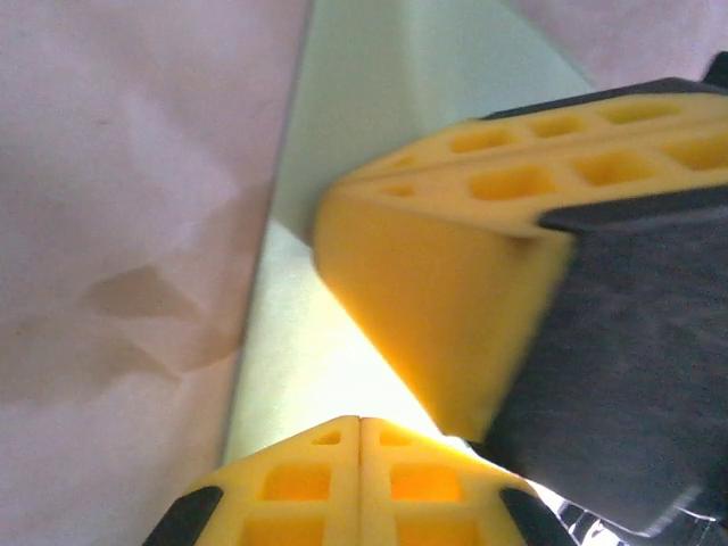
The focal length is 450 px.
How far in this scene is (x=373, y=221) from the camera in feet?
0.21

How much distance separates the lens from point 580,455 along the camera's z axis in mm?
60

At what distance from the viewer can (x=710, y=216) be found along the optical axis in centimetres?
4.2

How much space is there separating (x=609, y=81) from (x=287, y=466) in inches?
5.45

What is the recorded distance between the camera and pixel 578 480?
62 millimetres

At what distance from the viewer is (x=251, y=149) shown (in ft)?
0.21

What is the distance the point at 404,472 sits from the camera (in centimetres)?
7.1

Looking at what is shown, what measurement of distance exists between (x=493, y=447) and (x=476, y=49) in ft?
0.24

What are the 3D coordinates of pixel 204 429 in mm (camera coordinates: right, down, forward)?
(-26, 26, 77)

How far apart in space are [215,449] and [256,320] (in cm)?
2.6

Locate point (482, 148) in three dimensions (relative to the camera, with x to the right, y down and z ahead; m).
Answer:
(0.022, -0.023, 0.078)

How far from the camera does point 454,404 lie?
6.1 centimetres

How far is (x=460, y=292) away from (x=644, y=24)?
0.14m

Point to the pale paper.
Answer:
(298, 364)

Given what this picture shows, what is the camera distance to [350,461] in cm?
7.1
